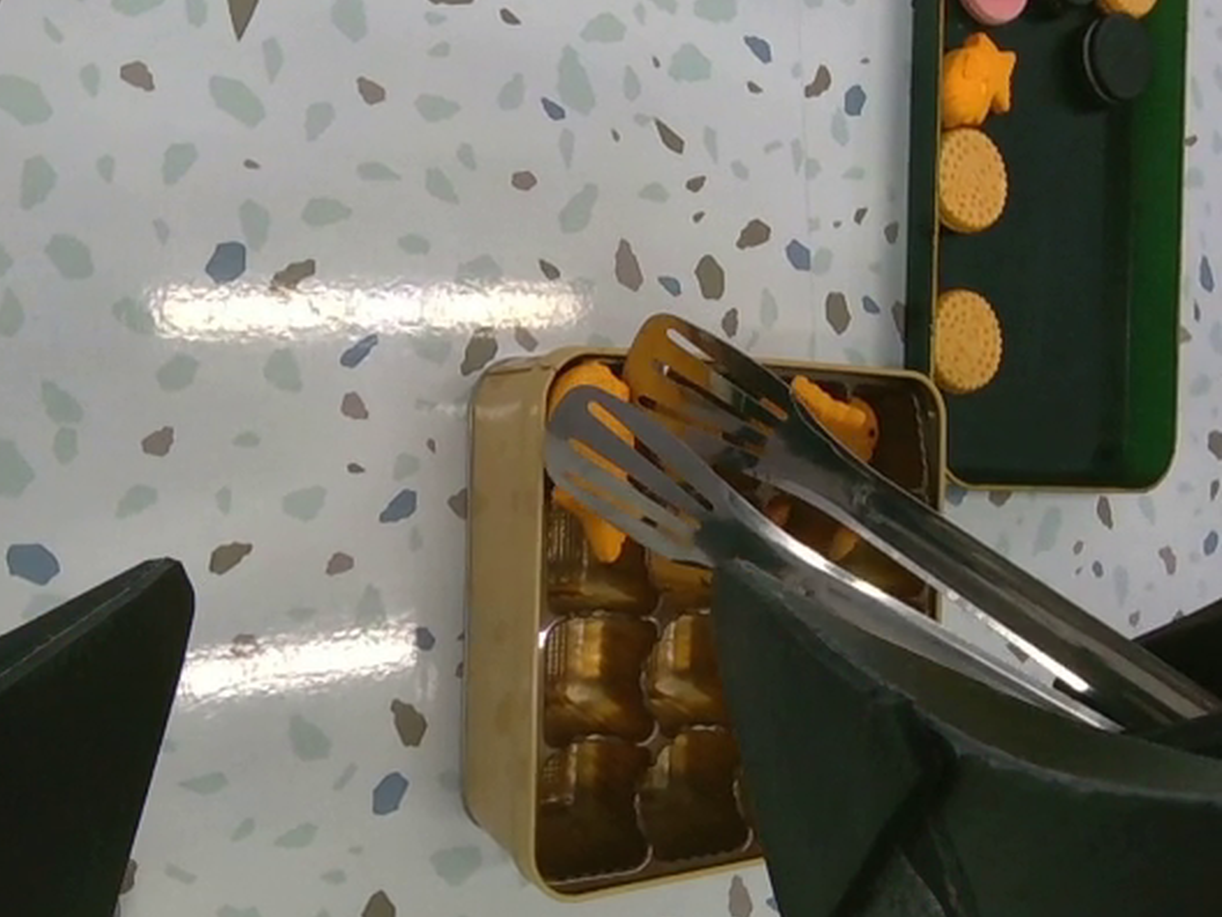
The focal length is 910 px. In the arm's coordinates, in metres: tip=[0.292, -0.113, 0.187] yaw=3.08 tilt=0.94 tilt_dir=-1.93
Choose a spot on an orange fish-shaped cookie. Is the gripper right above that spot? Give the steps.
Orange fish-shaped cookie: pixel (977, 68)
Spot straight below the gripper: (275, 516)
Offset right in the image ≈ 0.315 m
Offset up in the image ≈ 0.204 m
Image right, in the arm's axes = (cos(yaw), sin(yaw)) = (cos(3.08), sin(3.08)) = (-0.998, 0.062)
Image up, in the arm's axes = (-sin(yaw), cos(yaw)) = (-0.062, -0.998)
Move = offset right × image right + offset up × image up = 0.315 × (-0.998, 0.062) + 0.204 × (-0.062, -0.998) = (-0.327, -0.184) m
Goal = tip + move = (0.292, -0.113) + (-0.327, -0.184) = (-0.035, -0.297) m
Length of the move = √((-0.327)² + (-0.184)²) = 0.375 m
Lined up (within 0.02 m)? 0.375 ≥ 0.02, so no
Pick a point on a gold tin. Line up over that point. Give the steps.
Gold tin: pixel (586, 654)
Spot straight below the gripper: (275, 516)
Offset right in the image ≈ 0.108 m
Offset up in the image ≈ -0.050 m
Image right, in the arm's axes = (cos(yaw), sin(yaw)) = (cos(3.08), sin(3.08)) = (-0.998, 0.062)
Image up, in the arm's axes = (-sin(yaw), cos(yaw)) = (-0.062, -0.998)
Move = offset right × image right + offset up × image up = 0.108 × (-0.998, 0.062) + (-0.050) × (-0.062, -0.998) = (-0.105, 0.057) m
Goal = tip + move = (0.292, -0.113) + (-0.105, 0.057) = (0.187, -0.056) m
Length of the move = √((-0.105)² + 0.057²) = 0.119 m
Already lined up (within 0.02 m)? 0.119 ≥ 0.02, so no
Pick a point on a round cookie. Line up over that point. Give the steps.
Round cookie: pixel (968, 329)
Spot straight below the gripper: (275, 516)
Offset right in the image ≈ 0.313 m
Offset up in the image ≈ 0.081 m
Image right, in the arm's axes = (cos(yaw), sin(yaw)) = (cos(3.08), sin(3.08)) = (-0.998, 0.062)
Image up, in the arm's axes = (-sin(yaw), cos(yaw)) = (-0.062, -0.998)
Move = offset right × image right + offset up × image up = 0.313 × (-0.998, 0.062) + 0.081 × (-0.062, -0.998) = (-0.317, -0.061) m
Goal = tip + move = (0.292, -0.113) + (-0.317, -0.061) = (-0.025, -0.174) m
Length of the move = √((-0.317)² + (-0.061)²) = 0.323 m
Already lined up (within 0.02 m)? 0.323 ≥ 0.02, so no
